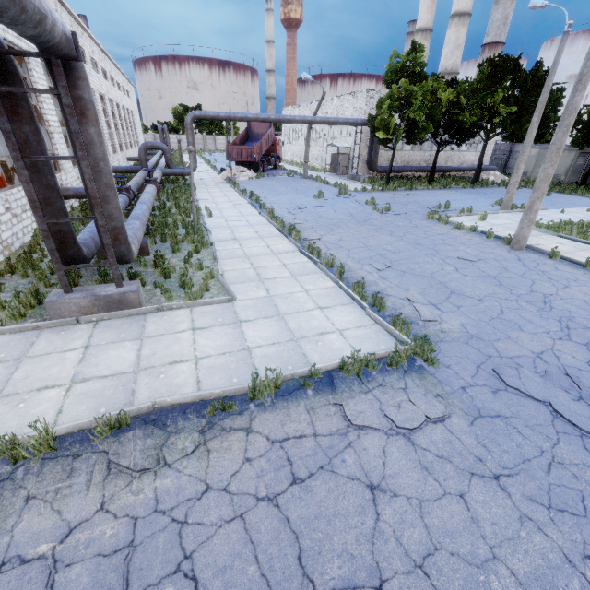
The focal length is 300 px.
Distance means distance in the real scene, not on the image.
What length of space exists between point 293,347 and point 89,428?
348 cm

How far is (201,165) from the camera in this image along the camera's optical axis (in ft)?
134

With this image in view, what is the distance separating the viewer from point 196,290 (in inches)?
314

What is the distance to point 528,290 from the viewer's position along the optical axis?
845 cm

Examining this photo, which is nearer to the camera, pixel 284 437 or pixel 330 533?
pixel 330 533

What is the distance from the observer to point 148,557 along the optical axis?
294 centimetres

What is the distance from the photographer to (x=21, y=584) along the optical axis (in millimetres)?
2715

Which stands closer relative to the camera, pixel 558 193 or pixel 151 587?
pixel 151 587

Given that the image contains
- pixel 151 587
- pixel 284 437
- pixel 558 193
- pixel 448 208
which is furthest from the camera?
pixel 558 193

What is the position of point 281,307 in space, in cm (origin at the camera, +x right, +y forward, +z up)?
(-33, 731, -31)

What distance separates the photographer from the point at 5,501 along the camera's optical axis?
335 cm

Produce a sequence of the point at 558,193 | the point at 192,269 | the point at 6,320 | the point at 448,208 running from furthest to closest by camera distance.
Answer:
the point at 558,193 > the point at 448,208 > the point at 192,269 > the point at 6,320

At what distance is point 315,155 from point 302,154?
488 centimetres

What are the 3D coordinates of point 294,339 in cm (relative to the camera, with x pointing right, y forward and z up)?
(-1, 615, -93)

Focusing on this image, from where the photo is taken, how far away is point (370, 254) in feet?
35.4

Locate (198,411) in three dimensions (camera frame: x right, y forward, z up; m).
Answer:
(-1.47, 4.50, -1.78)

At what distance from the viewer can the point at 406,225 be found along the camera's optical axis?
14.6 m

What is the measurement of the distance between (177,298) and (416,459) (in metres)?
6.28

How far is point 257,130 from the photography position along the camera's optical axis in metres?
34.4

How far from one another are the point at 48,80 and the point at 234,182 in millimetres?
12332

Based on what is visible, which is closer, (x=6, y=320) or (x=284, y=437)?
(x=284, y=437)

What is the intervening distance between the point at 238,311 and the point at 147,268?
4.06 metres

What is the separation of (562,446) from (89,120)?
9445 millimetres
